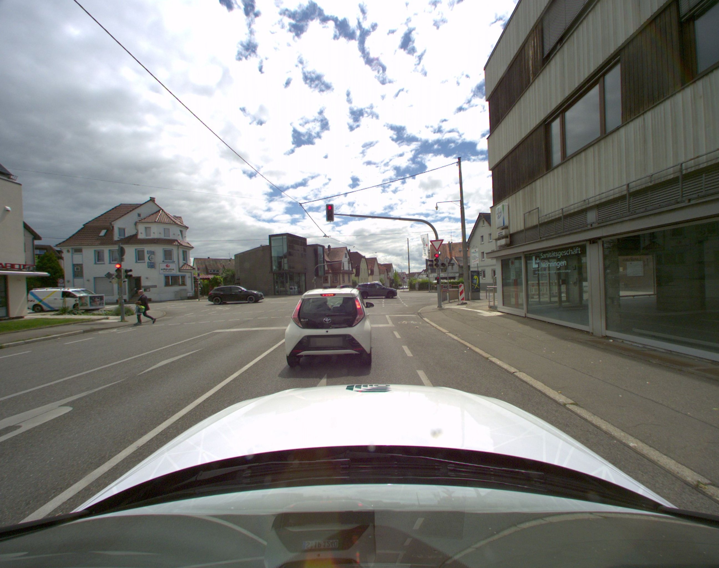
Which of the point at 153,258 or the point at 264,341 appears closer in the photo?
the point at 264,341

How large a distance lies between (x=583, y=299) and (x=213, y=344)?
9.91m

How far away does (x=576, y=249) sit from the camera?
7.09 meters

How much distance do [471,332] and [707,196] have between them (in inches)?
204

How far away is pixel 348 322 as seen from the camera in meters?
4.92

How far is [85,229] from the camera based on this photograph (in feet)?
114

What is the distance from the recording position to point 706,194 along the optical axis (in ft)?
14.0

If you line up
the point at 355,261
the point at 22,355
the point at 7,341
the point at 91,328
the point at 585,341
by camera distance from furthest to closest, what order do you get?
the point at 355,261 > the point at 91,328 > the point at 7,341 > the point at 22,355 > the point at 585,341

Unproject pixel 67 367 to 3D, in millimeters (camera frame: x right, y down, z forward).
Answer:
(-6568, 1845, 5946)

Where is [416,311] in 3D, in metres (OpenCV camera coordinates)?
(2.83, 1.57, 14.67)

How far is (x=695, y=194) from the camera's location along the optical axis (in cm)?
426

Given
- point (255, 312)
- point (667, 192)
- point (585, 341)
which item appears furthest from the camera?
point (255, 312)

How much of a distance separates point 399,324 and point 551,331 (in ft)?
15.4

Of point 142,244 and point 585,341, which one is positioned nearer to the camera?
point 585,341

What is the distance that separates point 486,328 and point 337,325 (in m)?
5.53

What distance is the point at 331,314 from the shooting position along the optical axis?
4971mm

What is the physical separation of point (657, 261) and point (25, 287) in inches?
1155

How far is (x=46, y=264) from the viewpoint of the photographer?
38529 millimetres

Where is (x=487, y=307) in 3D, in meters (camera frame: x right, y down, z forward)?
(6.18, 1.22, 13.47)

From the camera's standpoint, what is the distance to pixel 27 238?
15.3 meters

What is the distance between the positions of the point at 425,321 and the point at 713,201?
796 centimetres

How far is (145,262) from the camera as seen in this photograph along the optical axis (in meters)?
34.5
